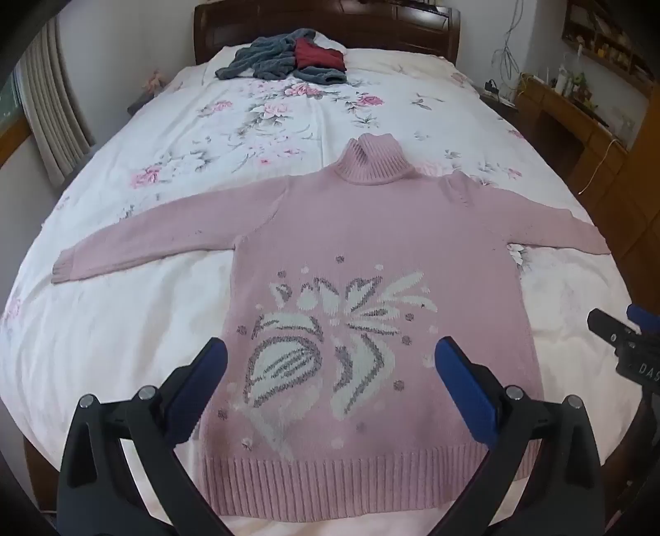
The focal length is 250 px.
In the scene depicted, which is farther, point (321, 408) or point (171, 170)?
point (171, 170)

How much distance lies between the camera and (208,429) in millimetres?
215

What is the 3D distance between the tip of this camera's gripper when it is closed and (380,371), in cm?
16.5

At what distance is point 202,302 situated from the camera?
31.6 centimetres

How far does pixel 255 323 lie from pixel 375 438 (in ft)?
0.64

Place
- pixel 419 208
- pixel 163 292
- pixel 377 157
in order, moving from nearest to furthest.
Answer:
pixel 163 292 → pixel 419 208 → pixel 377 157

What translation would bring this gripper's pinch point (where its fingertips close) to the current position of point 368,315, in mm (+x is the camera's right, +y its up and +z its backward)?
(47, -21, -179)

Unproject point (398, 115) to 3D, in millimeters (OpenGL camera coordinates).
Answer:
(208, 479, -654)

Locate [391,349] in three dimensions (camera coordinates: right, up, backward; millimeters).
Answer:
(70, -92, -281)

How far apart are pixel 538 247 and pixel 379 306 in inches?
14.21

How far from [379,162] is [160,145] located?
2.101ft

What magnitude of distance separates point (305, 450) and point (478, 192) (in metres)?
0.54

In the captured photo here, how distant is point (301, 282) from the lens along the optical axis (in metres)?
0.34

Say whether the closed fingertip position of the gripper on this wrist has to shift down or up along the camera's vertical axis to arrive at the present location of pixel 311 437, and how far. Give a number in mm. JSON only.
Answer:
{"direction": "down", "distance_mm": 139}

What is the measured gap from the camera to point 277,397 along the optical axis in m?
0.25

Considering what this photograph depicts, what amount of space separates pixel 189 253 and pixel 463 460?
0.48 metres

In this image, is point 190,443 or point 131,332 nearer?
point 190,443

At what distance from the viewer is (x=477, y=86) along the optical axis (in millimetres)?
1268

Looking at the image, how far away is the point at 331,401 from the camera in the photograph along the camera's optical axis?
0.810ft

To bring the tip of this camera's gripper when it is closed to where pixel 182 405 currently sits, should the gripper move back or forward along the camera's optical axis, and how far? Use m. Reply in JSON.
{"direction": "back", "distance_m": 0.063}

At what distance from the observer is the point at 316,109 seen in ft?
2.20

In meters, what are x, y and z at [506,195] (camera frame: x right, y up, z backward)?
(0.390, 0.169, -0.447)

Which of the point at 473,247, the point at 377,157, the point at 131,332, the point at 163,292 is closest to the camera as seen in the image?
the point at 131,332

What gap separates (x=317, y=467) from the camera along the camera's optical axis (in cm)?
20.3

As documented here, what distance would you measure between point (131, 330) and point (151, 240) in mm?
173

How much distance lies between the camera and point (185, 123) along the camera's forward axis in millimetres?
630

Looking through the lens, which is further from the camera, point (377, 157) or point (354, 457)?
point (377, 157)
